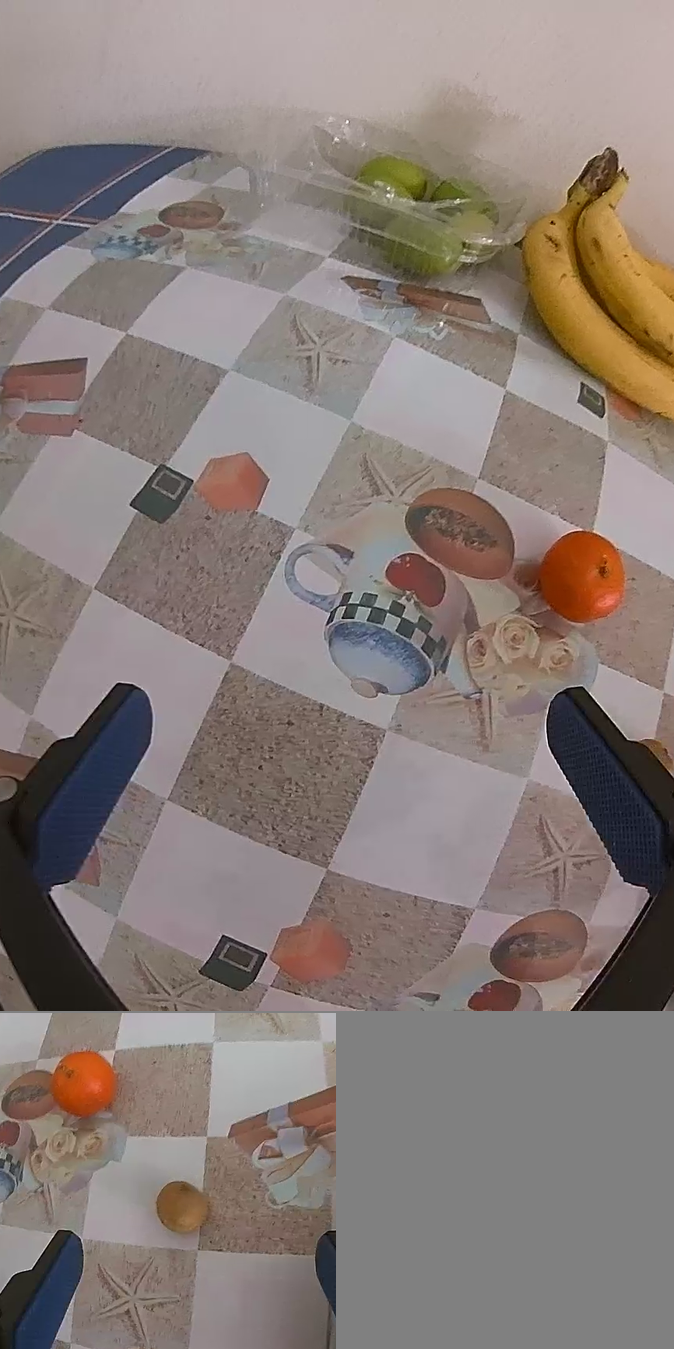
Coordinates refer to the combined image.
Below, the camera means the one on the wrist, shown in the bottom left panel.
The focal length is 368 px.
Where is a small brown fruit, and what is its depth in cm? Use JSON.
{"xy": [182, 1207], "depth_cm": 17.1}
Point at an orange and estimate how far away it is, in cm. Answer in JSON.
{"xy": [83, 1082], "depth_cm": 20.0}
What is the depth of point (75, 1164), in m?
0.215
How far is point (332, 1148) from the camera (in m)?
0.184
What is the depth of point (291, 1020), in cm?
21.7
